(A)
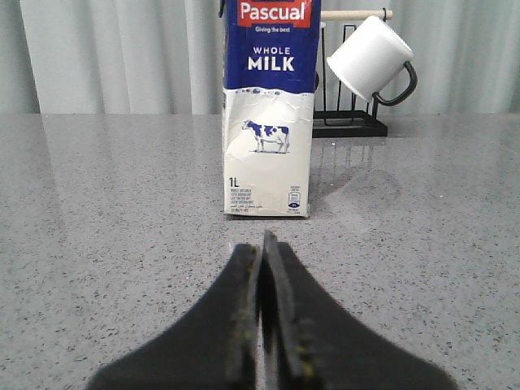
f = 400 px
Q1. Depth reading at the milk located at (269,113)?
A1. approx. 31.8 cm

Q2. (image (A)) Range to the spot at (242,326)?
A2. approx. 7.2 cm

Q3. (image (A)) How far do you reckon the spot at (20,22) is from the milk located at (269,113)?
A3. approx. 64.4 cm

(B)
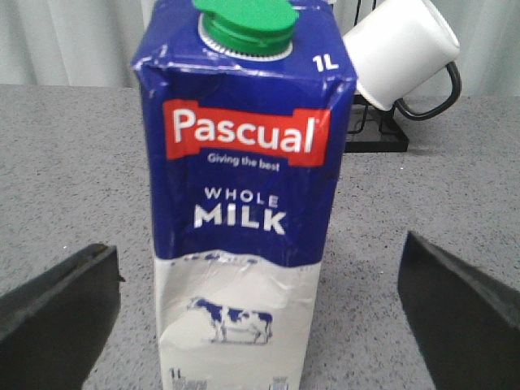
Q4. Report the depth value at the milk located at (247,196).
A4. approx. 14.6 cm

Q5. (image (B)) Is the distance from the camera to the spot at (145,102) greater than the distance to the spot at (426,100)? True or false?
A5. false

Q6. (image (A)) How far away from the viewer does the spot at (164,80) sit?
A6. approx. 76.1 cm

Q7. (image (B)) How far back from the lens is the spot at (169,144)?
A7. approx. 13.4 cm

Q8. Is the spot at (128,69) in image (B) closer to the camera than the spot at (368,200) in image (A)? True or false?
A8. false

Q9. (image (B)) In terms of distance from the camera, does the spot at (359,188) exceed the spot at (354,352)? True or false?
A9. true

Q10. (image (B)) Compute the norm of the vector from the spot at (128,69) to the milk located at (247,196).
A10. approx. 51.5 cm

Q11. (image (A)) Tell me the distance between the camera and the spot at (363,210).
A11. approx. 37.3 cm

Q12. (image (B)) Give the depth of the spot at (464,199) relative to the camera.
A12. approx. 38.8 cm

